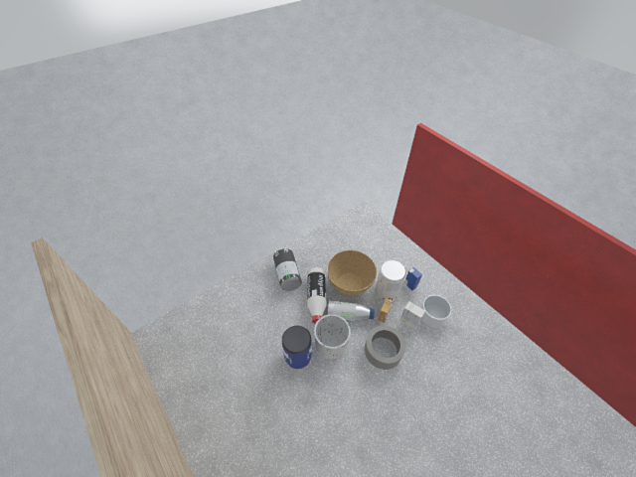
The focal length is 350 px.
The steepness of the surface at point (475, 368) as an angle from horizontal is 0°.
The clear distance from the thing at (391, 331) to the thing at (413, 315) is 5cm.
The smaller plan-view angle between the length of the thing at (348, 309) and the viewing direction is 84°.
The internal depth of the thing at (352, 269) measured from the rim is 7cm.
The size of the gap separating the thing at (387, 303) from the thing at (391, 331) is 3cm.
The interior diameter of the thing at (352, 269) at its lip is 14cm.
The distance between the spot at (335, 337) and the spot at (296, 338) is 16cm.
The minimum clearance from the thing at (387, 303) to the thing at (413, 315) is 4cm.
